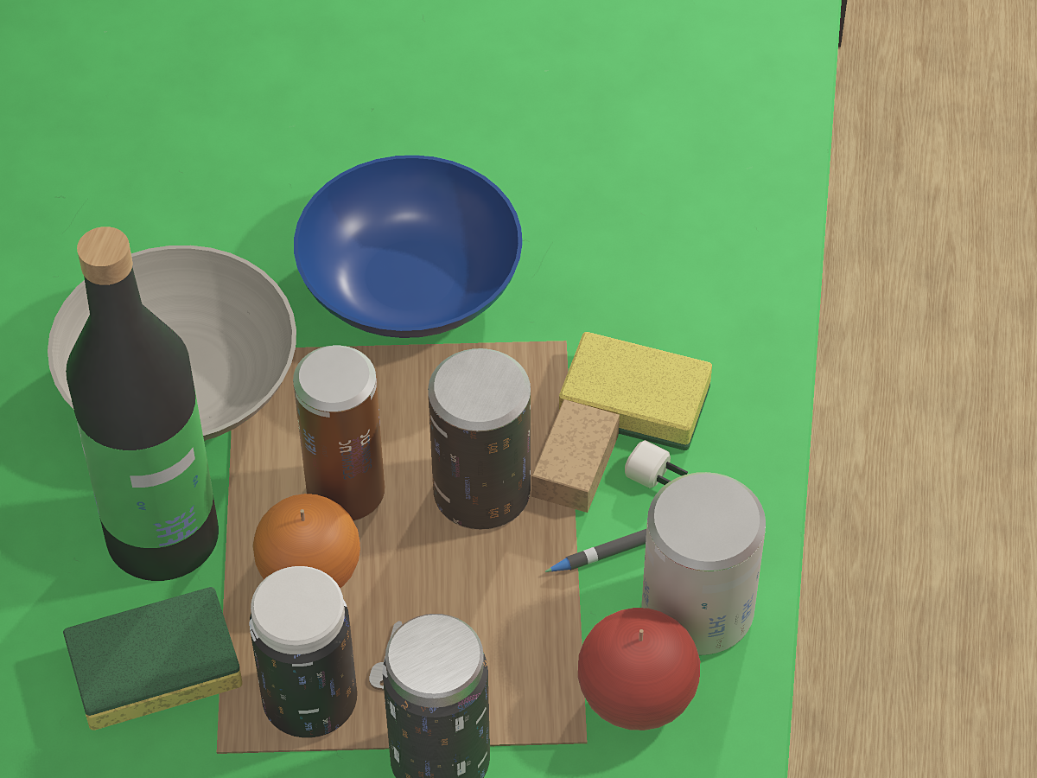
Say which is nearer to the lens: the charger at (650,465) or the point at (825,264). charger at (650,465)
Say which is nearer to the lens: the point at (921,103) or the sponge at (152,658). sponge at (152,658)
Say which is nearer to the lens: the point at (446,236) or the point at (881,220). point at (446,236)
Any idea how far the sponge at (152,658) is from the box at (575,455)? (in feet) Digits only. 1.0
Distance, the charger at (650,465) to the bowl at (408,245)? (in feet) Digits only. 0.9
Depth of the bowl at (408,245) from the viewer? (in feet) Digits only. 6.2
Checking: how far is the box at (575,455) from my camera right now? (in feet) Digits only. 5.7
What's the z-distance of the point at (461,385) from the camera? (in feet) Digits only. 5.4
